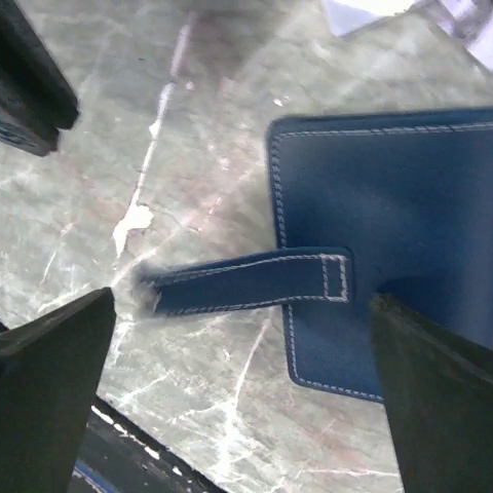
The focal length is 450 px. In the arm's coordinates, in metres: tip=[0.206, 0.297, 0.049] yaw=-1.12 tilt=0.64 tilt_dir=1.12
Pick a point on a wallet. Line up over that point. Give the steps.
Wallet: at (390, 184)
Spot straight below the gripper: (255, 283)
Error right in the picture ~ 0.041 m
Error up in the picture ~ 0.038 m
Picture right, in the arm's axes = (cos(yaw), sin(yaw)) = (cos(-1.12), sin(-1.12)) = (0.436, -0.900)
Picture up, in the arm's axes = (-sin(yaw), cos(yaw)) = (0.900, 0.436)
Move = error right * picture right + error up * picture up = 0.041 * (0.436, -0.900) + 0.038 * (0.900, 0.436) = (0.052, -0.020) m
Target = tip + move = (0.206, 0.297) + (0.052, -0.020) = (0.258, 0.277) m
Distance to move = sqrt(0.052**2 + (-0.020)**2) = 0.056 m
Lined up before moving (within 0.02 m)? 0.056 >= 0.02, so no
